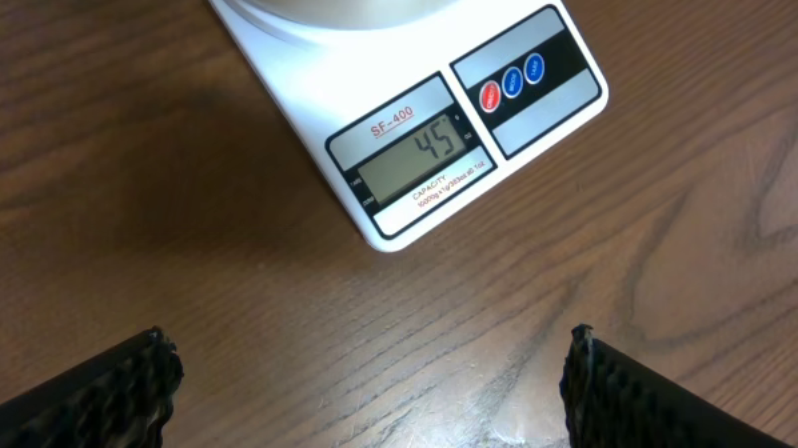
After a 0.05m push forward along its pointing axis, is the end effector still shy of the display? Yep.
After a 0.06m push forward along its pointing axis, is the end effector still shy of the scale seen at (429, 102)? Yep.
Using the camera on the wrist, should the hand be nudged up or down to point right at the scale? Up.
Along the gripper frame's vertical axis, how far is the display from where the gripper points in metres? Up: 0.004m.
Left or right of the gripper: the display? Right.
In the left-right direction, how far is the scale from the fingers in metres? Right: 0.027m.
